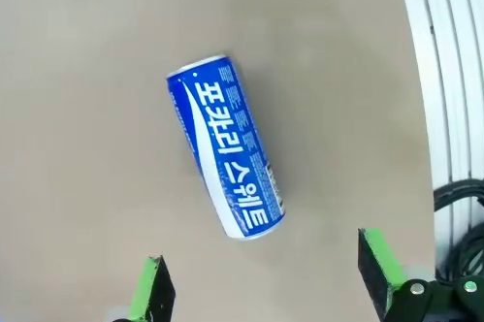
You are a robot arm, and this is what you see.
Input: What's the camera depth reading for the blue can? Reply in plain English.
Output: The blue can sits about 230 mm away.
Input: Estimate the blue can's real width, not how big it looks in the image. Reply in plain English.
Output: Roughly 48 mm.
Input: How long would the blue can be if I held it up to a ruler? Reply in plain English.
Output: 133 mm.
